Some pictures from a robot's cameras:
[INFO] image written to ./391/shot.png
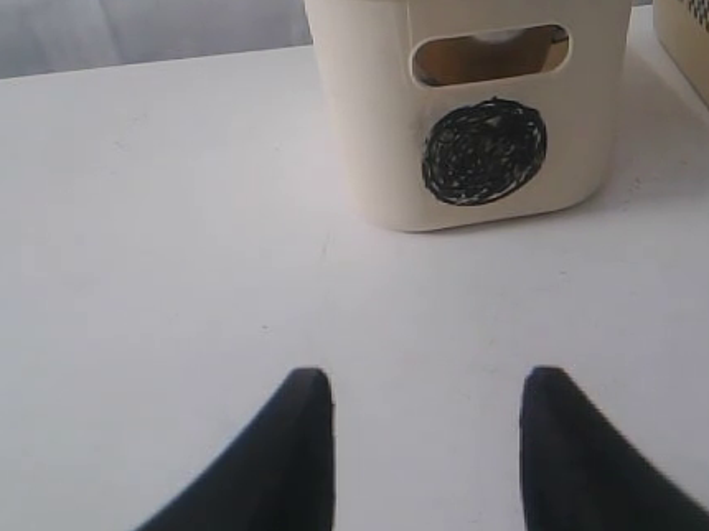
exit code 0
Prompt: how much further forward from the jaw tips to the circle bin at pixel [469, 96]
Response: 33.5 centimetres.

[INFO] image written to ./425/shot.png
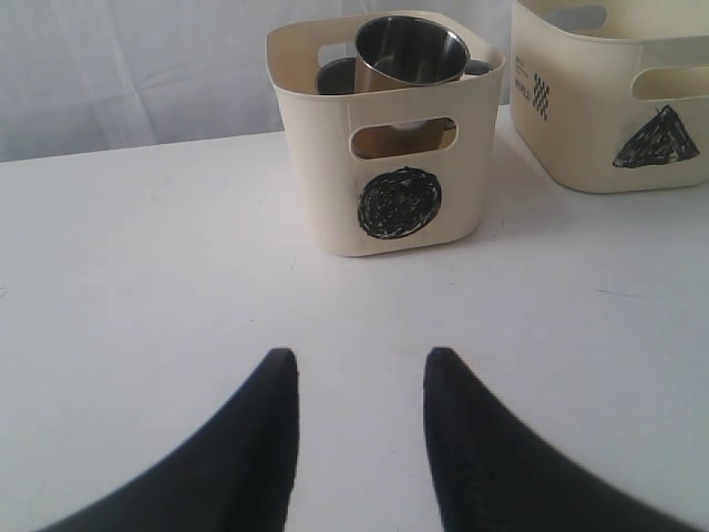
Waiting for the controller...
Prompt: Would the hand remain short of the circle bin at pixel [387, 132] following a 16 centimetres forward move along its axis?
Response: Yes.

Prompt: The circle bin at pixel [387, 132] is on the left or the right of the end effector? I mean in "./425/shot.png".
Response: Right.

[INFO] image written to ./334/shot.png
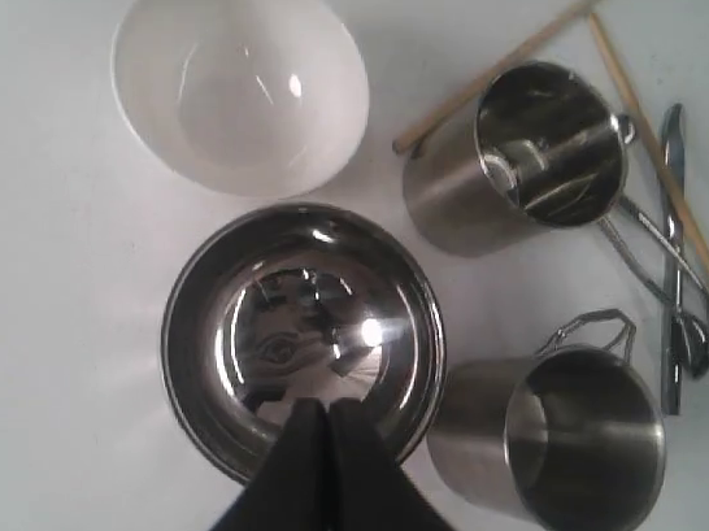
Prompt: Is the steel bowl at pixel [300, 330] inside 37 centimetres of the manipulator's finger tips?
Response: Yes.

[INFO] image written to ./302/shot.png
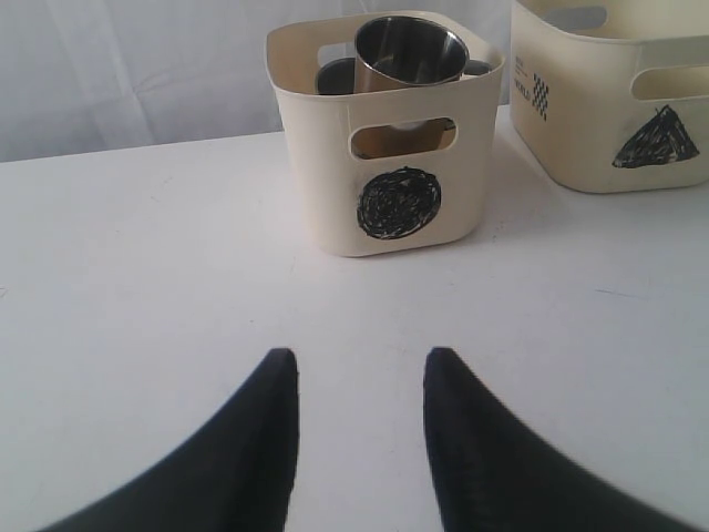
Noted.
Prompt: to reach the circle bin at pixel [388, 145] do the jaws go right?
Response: Yes.

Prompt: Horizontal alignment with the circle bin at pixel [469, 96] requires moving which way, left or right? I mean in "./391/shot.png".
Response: Right.

